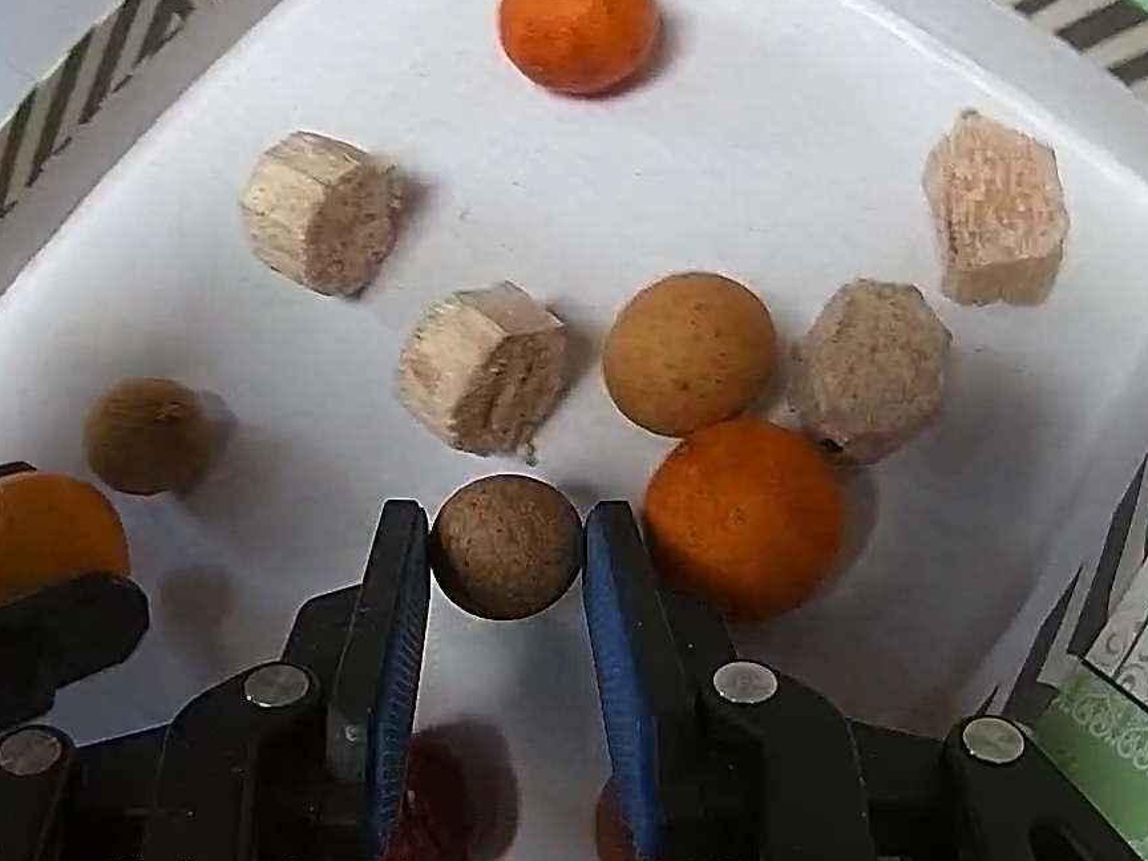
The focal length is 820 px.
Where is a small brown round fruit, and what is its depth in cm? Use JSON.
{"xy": [505, 548], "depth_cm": 11.2}
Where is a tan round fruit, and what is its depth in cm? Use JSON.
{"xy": [688, 352], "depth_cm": 12.1}
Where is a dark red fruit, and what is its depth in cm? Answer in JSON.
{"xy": [439, 827], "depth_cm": 11.1}
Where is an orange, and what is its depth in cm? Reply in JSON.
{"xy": [39, 533], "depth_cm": 12.3}
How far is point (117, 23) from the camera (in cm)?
17.5
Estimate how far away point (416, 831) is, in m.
0.11
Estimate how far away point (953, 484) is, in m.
0.12
